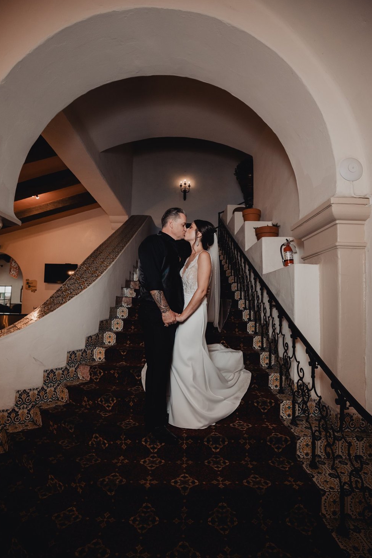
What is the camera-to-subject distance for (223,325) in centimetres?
391

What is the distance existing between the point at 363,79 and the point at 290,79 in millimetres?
579

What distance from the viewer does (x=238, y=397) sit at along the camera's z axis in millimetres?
2802

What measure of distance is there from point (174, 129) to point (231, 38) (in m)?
2.89

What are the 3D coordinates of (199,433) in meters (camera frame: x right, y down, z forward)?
(0.10, 1.17, 2.43)

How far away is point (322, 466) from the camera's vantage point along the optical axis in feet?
7.27

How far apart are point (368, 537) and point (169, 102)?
17.5 ft

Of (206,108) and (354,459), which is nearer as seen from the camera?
(354,459)

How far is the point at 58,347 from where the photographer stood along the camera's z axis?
3270mm

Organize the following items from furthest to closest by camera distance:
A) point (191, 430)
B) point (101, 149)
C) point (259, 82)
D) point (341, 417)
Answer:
point (101, 149)
point (259, 82)
point (191, 430)
point (341, 417)

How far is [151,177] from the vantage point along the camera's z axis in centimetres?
911

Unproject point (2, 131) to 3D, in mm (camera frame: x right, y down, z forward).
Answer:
(-1574, -1262, 2753)

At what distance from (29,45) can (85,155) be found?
242 cm

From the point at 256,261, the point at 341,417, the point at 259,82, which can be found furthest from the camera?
the point at 256,261

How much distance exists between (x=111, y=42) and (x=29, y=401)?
11.2 ft

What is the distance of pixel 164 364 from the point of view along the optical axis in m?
2.43

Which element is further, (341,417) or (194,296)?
(194,296)

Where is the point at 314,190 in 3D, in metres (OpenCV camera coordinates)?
(1.19, -0.82, 2.97)

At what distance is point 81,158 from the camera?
5152mm

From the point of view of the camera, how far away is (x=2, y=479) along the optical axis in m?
2.32

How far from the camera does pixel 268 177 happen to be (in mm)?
5225

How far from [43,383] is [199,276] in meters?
1.86

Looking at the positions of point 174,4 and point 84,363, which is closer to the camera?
point 174,4
